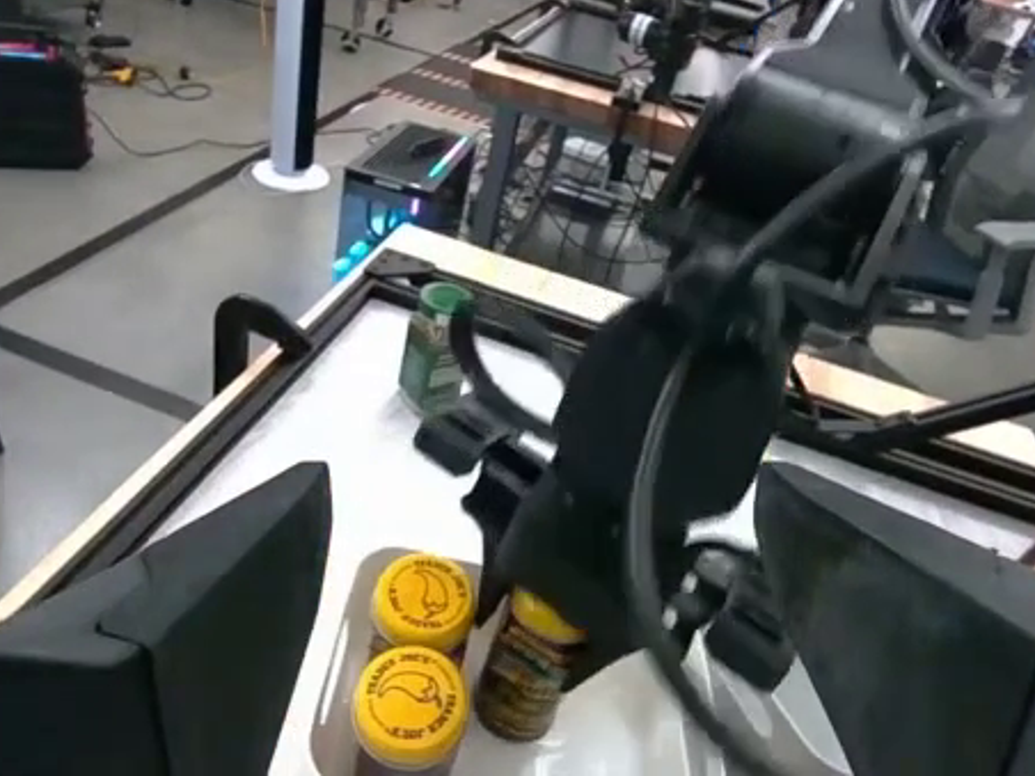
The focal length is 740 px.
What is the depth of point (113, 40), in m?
3.745
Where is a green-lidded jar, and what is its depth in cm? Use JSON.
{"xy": [429, 378], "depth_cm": 62.1}
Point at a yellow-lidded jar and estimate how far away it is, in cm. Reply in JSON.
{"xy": [424, 589], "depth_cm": 35.9}
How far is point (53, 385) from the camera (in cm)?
177.5
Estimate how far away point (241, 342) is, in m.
0.669
